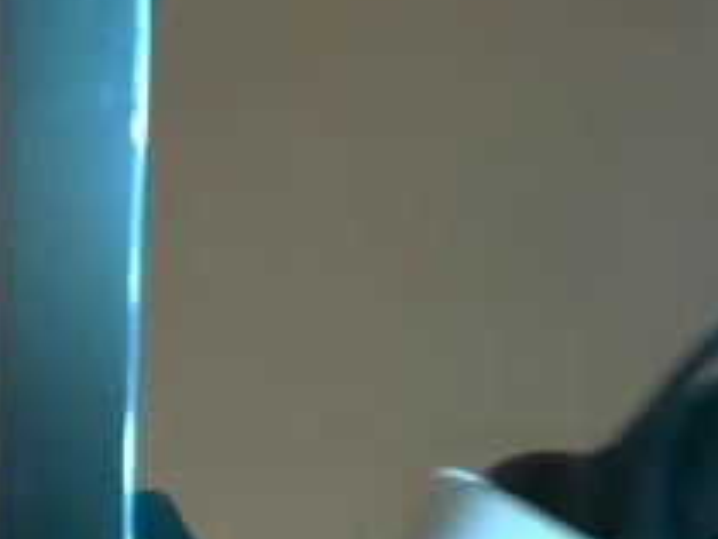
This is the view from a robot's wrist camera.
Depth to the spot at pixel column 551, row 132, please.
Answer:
96.4 centimetres
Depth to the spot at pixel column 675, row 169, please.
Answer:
96.4 centimetres
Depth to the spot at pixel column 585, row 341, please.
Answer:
98.3 centimetres
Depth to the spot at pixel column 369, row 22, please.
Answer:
96.4 centimetres
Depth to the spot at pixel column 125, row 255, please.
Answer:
6.2 centimetres
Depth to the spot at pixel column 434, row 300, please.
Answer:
98.6 centimetres
